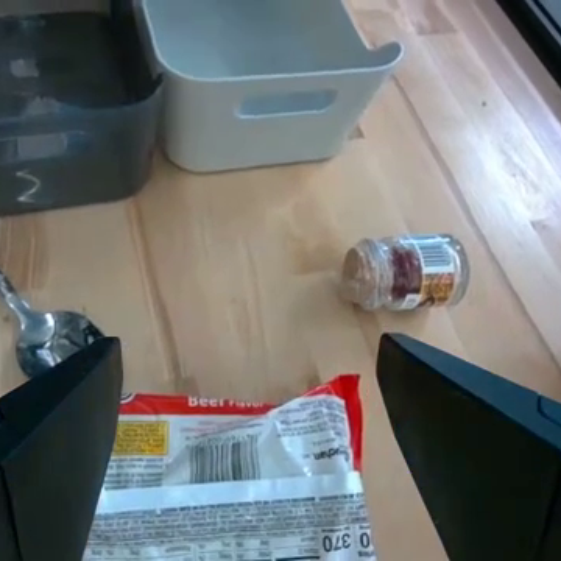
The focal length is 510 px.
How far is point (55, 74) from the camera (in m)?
0.354
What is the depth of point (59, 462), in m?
0.075
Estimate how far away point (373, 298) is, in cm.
27.3
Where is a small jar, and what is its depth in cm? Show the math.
Pixel: (409, 271)
Edge pixels: (342, 272), (468, 272)
Size in the image = 468 - 342 = 126 px
Actual size ≈ 6.5 cm
Depth = focal length × actual size / size in the image = 510 × 6.5 / 126 = 26.3 cm
